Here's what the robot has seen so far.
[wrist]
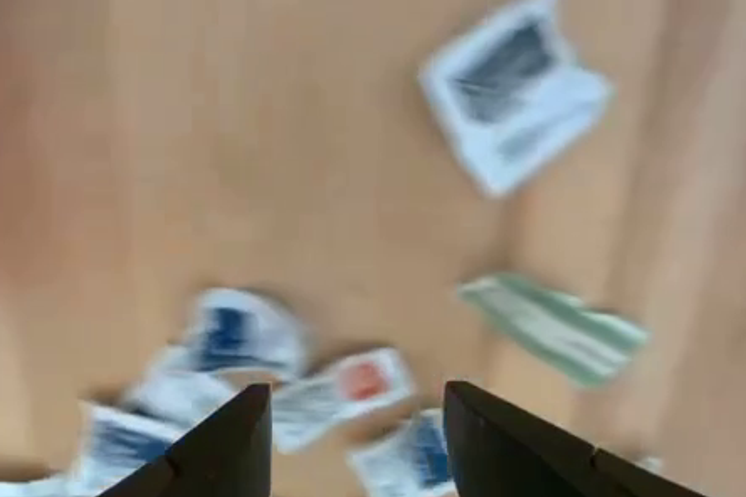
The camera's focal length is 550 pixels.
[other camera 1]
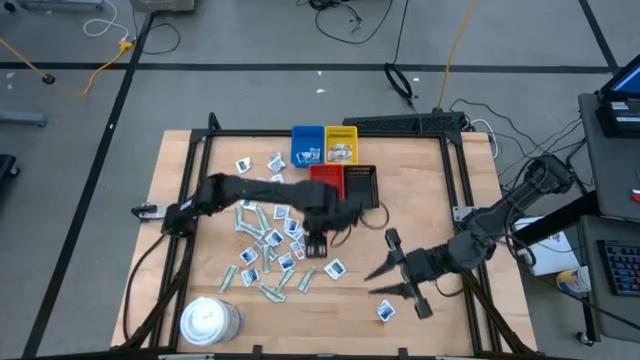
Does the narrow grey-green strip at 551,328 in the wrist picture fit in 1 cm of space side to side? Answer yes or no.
No.
